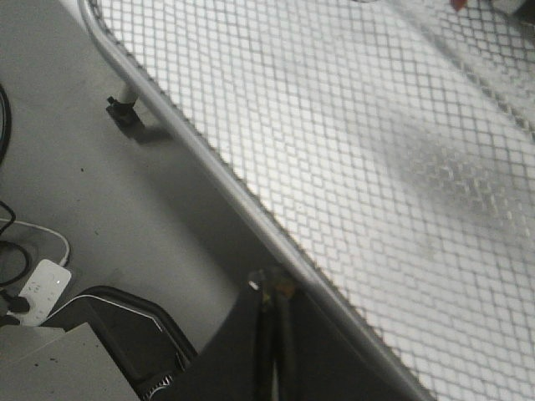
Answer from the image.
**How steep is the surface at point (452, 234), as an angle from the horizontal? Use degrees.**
0°

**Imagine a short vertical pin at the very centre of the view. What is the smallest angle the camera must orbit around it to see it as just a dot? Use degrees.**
15°

